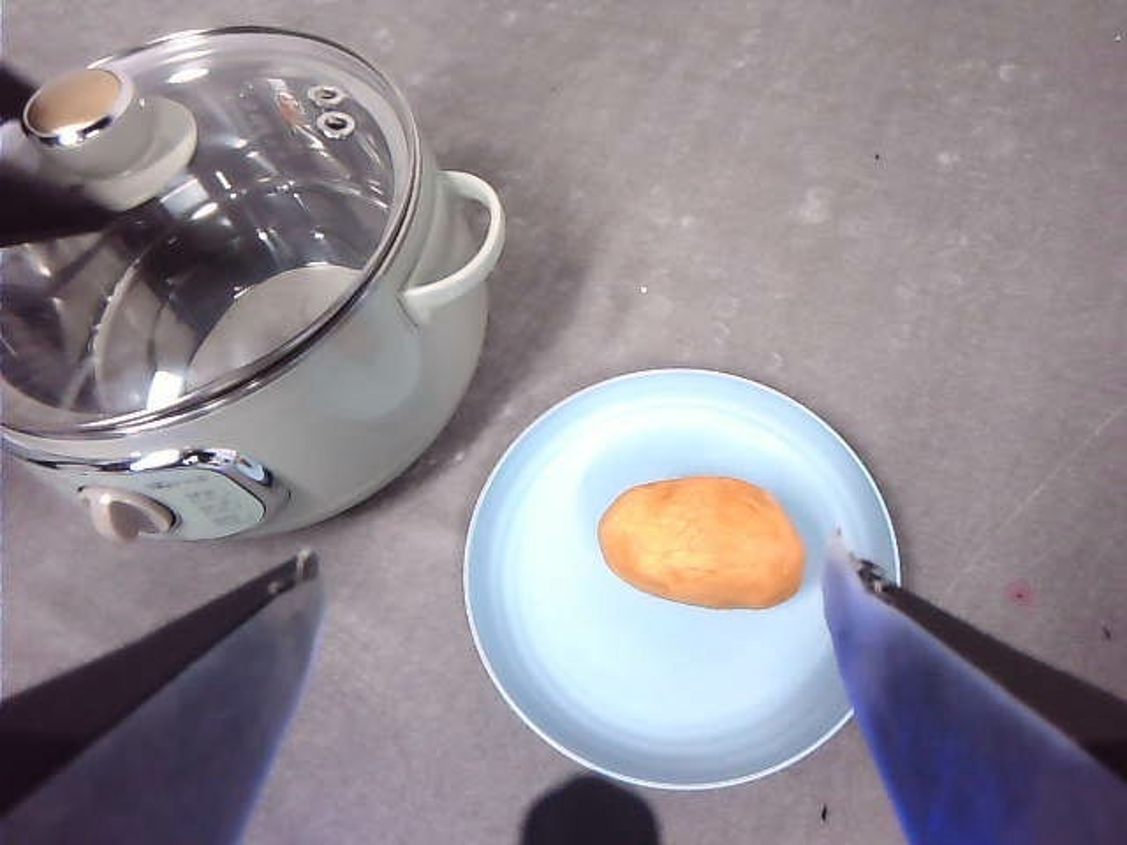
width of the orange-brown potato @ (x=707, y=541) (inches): 2
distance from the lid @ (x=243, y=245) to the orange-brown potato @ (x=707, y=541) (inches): 13
